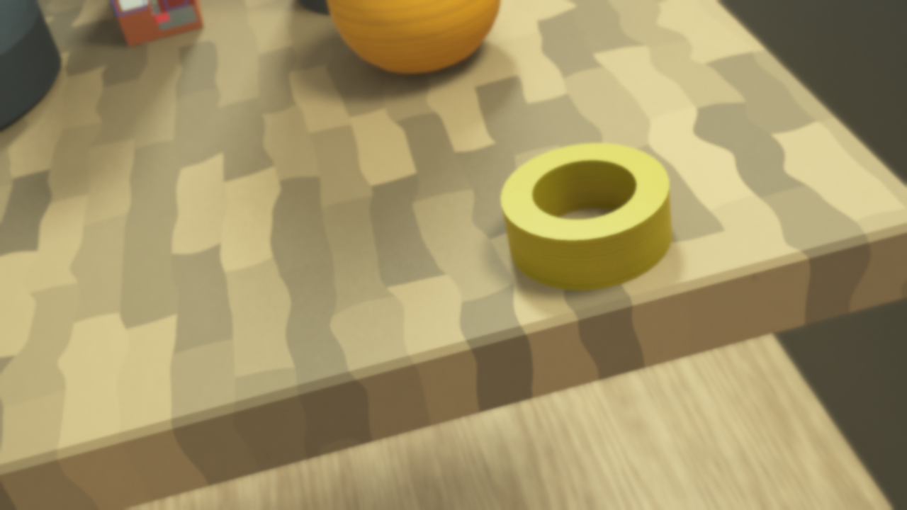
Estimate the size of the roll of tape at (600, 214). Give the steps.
Real span ≈ 4.9 cm
Opposite edges: (506, 228), (669, 205)
Span in pixels = √((669 - 506)² + (228 - 205)²) = 165 px
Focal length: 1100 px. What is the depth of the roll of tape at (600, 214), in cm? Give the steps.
Distance from the camera = focal length · real span / span in pixels = 1100 · 4.9 / 165 = 32.7 cm
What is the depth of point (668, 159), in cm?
37.4
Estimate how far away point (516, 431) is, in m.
1.30
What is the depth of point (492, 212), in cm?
36.6
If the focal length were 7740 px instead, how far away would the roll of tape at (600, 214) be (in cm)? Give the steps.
Distance from the camera = focal length · real span / span in pixels = 7740 · 4.9 / 165 = 229.9 cm
